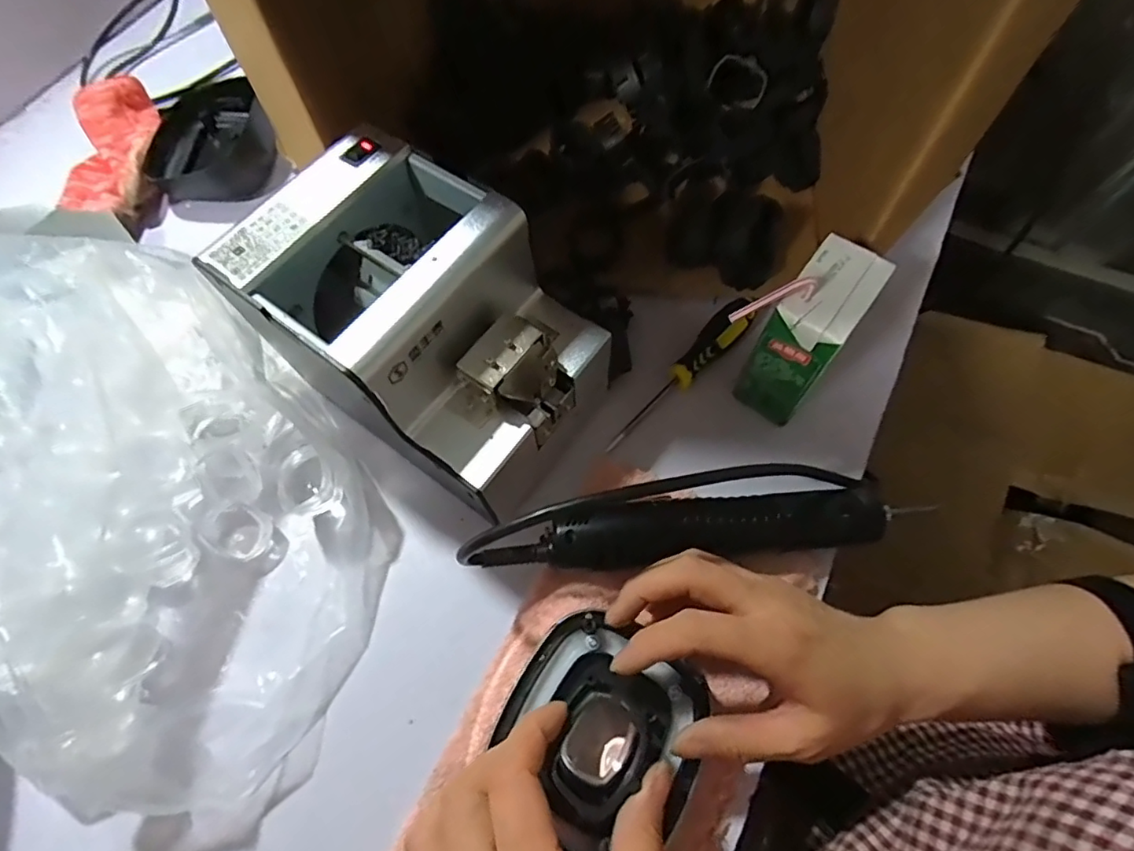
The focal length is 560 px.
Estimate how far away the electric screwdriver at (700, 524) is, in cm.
33.3
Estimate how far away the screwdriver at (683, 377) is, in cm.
39.4
